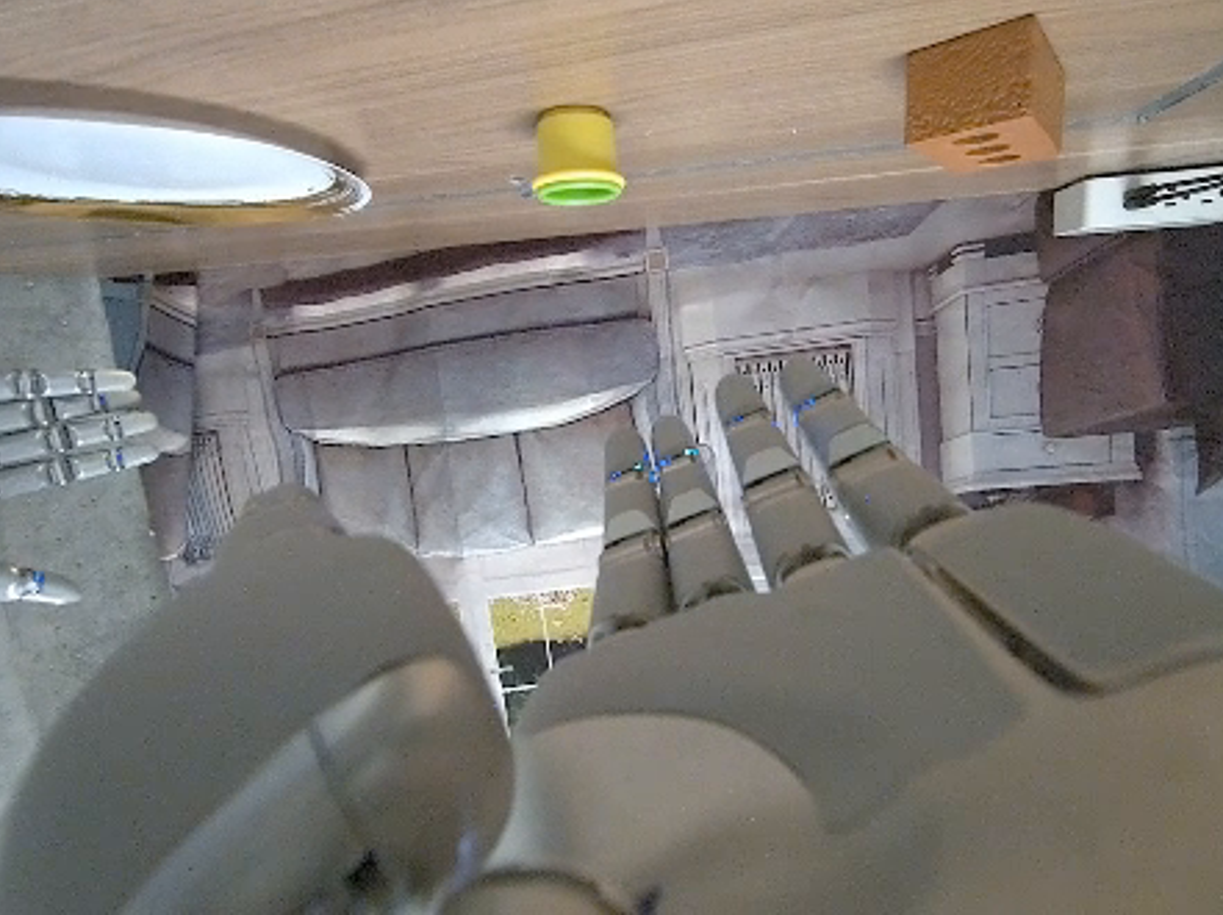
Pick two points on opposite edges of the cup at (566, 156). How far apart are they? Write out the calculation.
True size ≈ 4.6 cm
Edges: (536, 156), (617, 156)
Size in the image = 617 - 536 = 81 px
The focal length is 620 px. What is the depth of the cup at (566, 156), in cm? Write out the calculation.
Depth = focal length · true size / size in the image = 620 · 4.6 / 81 = 35.2 cm
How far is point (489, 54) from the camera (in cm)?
27.7
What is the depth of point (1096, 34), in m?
0.301
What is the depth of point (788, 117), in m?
0.391
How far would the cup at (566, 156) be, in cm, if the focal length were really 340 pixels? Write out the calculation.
Depth = focal length · true size / size in the image = 340 · 4.6 / 81 = 19.3 cm
